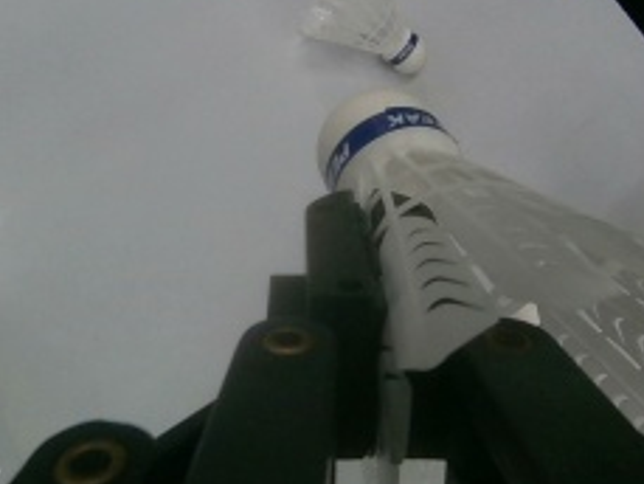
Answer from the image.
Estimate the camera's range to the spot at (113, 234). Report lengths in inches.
approx. 12.1 inches
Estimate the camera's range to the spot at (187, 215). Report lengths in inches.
approx. 12.8 inches
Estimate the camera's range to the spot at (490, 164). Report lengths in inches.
approx. 16.3 inches
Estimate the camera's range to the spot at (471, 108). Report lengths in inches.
approx. 16.5 inches
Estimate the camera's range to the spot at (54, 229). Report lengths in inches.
approx. 11.7 inches
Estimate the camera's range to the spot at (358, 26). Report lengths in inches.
approx. 14.2 inches
